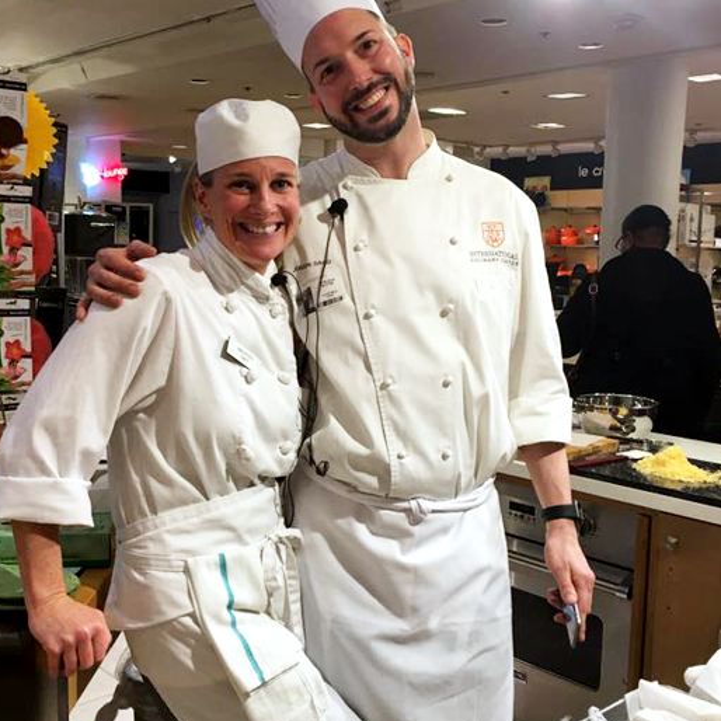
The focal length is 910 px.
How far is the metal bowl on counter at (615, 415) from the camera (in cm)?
313.5
